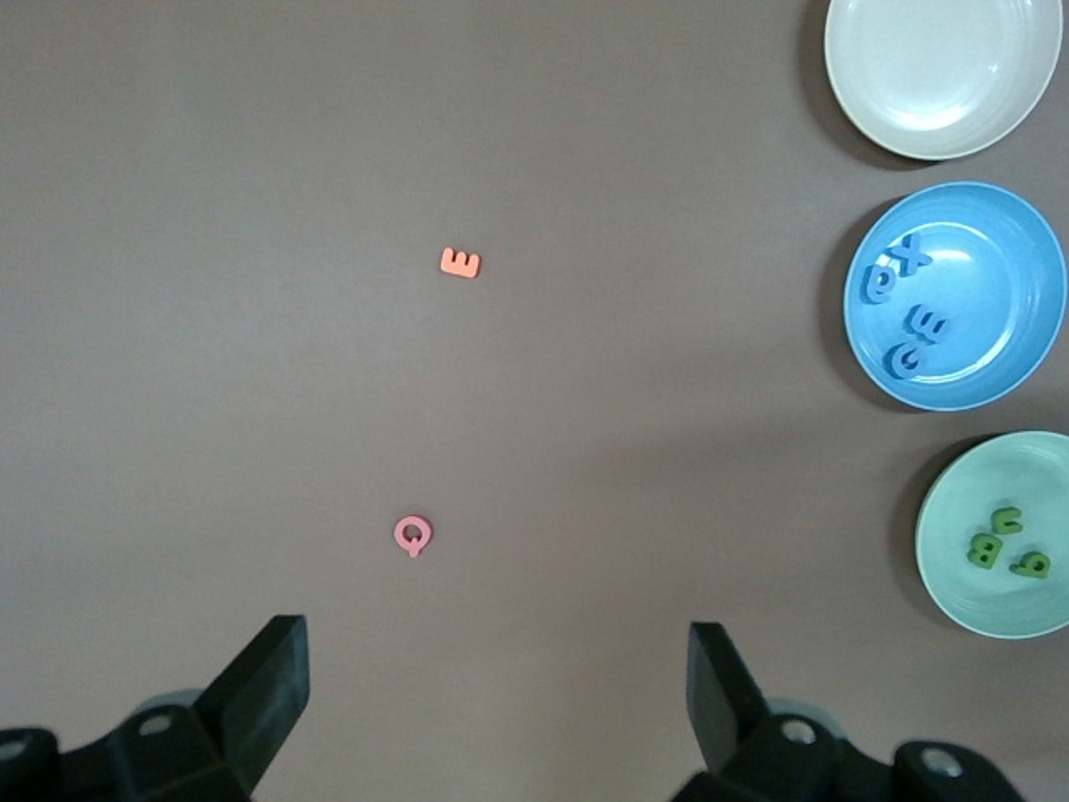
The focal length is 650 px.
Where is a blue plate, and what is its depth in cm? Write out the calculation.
Pixel: (956, 279)
Endpoints: (954, 182), (954, 410)
Apparent size = 410 - 182 = 228 px
Actual size ≈ 19.8 cm
Depth = focal length · actual size / apparent size = 650 · 19.8 / 228 = 56.4 cm
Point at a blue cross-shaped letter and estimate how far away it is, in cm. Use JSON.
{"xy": [907, 251], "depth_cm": 57.0}
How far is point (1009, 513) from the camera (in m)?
0.604
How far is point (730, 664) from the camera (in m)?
0.127
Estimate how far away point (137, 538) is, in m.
0.600
